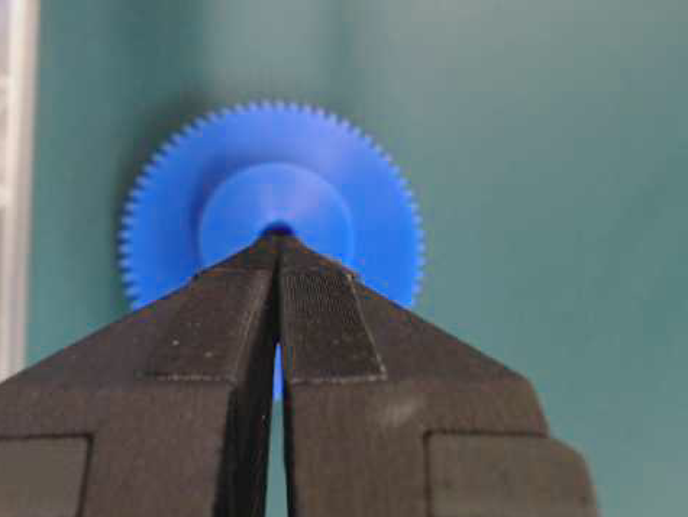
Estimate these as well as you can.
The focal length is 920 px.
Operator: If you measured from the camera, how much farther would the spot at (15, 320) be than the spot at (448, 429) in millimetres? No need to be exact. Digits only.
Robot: 193
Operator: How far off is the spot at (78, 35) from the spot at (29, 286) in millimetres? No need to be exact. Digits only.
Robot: 96
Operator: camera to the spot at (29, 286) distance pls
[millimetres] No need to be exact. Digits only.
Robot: 295
